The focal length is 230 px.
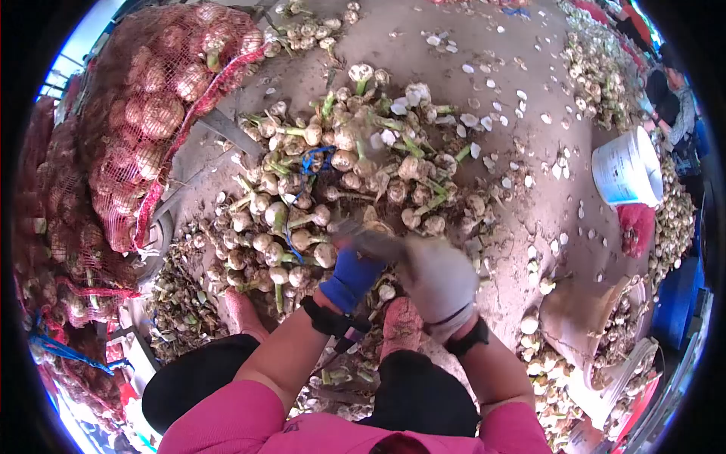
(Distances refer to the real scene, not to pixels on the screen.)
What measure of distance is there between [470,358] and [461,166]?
1.430 ft

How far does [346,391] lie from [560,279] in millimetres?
695

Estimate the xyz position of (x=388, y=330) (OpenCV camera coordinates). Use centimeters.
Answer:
(5.4, 22.2, 51.4)

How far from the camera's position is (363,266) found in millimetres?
332

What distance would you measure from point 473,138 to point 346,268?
1.589 feet

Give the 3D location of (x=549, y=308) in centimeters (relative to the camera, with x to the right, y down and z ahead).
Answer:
(50.2, 19.7, 46.2)

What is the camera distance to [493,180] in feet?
1.756

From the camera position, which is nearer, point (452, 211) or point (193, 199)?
point (452, 211)

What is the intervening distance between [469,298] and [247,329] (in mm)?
528

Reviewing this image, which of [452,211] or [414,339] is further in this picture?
[452,211]

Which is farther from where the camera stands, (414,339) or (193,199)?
(193,199)

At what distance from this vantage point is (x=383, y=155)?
1.675 ft

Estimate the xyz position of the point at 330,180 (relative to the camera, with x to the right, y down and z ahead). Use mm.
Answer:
(-90, -139, 573)

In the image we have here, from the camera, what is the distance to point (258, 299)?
0.577 meters

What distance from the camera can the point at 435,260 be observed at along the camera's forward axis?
0.260 m

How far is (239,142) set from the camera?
1.468 ft

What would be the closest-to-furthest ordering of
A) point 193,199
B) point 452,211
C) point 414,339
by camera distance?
1. point 414,339
2. point 452,211
3. point 193,199

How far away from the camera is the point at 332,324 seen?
0.317 meters

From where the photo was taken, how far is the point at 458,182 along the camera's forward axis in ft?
1.800

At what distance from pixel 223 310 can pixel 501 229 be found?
2.759 ft

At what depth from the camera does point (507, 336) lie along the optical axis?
0.524 m

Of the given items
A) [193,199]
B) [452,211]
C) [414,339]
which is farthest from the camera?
[193,199]

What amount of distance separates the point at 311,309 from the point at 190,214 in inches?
23.95
